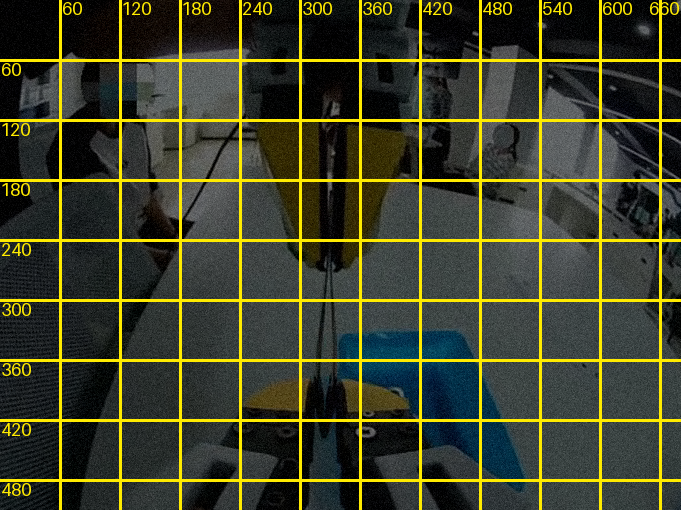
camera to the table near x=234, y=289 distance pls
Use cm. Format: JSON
{"estimate_cm": 32.1}
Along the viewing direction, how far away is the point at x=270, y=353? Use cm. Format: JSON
{"estimate_cm": 25.6}
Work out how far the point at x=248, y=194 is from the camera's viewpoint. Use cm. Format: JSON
{"estimate_cm": 57.1}
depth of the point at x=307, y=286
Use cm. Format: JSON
{"estimate_cm": 35.2}
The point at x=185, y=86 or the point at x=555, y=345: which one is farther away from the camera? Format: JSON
{"estimate": "point at x=185, y=86"}
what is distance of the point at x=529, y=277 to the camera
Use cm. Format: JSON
{"estimate_cm": 47.5}
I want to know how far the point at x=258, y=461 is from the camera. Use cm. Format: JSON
{"estimate_cm": 5.2}
